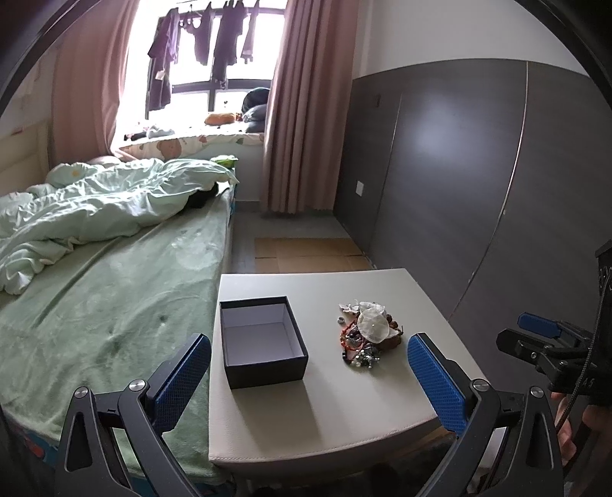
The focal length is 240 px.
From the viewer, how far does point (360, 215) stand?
1.50 metres

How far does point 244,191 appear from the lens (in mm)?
1737

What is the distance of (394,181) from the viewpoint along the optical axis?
43.09 inches

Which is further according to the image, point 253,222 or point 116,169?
point 253,222

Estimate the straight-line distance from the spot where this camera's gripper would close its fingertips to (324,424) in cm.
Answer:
19.8

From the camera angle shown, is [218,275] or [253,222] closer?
[218,275]

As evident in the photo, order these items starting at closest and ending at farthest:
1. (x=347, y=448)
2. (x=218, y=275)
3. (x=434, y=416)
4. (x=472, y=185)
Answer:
(x=347, y=448), (x=434, y=416), (x=218, y=275), (x=472, y=185)

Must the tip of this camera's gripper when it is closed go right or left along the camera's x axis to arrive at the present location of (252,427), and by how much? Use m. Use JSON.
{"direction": "left", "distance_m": 0.067}

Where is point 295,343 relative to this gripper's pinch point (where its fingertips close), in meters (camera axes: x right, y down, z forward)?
(-0.017, 0.071, 0.180)

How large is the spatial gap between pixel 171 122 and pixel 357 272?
8.205 feet

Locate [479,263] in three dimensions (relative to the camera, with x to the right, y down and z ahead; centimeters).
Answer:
(57.8, -0.7, 64.2)

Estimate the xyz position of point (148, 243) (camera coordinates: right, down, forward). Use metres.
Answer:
(-0.427, -0.060, 0.528)

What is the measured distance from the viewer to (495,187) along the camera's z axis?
54.4cm

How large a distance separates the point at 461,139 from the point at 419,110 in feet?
1.01

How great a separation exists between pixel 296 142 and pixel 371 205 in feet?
2.26

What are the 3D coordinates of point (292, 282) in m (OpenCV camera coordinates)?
(-0.031, 0.033, 0.476)

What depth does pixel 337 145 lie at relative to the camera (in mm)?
1596

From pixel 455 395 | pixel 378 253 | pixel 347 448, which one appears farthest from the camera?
pixel 378 253

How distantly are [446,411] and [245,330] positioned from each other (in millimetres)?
329

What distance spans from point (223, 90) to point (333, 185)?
1674mm

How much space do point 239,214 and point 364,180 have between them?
98.7 cm

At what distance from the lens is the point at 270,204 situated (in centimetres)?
172.9

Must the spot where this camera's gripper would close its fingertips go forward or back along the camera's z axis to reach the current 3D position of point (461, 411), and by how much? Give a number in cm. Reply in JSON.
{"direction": "back", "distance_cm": 7.4}

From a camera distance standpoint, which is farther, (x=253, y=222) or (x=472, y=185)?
(x=253, y=222)

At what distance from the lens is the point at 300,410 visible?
259 millimetres

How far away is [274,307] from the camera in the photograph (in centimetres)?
35.7

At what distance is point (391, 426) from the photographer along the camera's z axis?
9.46 inches
